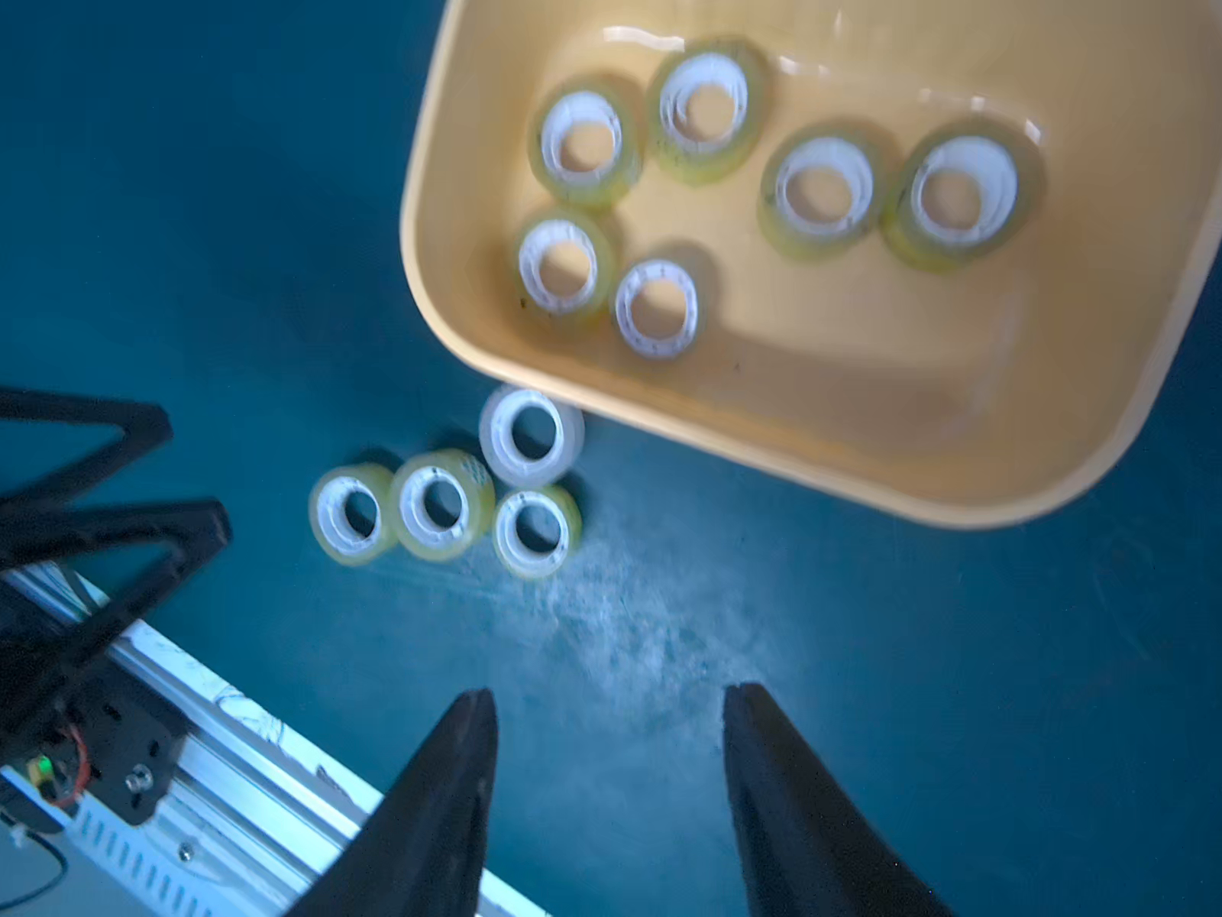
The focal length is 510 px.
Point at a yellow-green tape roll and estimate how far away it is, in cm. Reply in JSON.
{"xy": [723, 62], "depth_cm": 20.9}
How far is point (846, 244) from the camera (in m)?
0.22
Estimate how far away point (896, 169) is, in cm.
21.4
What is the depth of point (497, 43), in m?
0.20
